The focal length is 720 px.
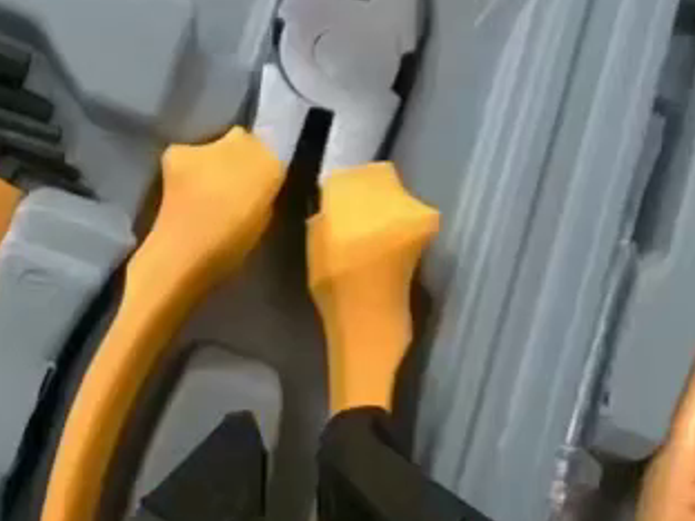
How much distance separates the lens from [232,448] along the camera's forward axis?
0.088 metres

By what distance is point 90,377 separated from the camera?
10.0 cm

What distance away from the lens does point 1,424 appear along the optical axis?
0.334 ft

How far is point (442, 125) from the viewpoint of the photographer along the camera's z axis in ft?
0.421

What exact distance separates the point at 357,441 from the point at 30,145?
69 millimetres

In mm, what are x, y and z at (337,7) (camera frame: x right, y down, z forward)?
(-2, -41, 124)

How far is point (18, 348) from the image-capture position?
10.4 centimetres

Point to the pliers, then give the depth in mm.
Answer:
[370,335], 109 mm

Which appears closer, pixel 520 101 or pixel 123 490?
pixel 123 490

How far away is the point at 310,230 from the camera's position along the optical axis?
0.372 ft

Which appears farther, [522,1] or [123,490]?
[522,1]

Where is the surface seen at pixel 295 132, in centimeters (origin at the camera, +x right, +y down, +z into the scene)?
(-0.9, -2.0, 11.7)

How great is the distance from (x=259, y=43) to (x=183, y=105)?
0.017 m

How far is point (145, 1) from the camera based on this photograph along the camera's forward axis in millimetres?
113

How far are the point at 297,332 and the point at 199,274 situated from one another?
0.069ft

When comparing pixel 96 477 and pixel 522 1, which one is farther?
pixel 522 1

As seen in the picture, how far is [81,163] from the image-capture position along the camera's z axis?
0.114 meters

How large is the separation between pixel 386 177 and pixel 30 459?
0.072 m
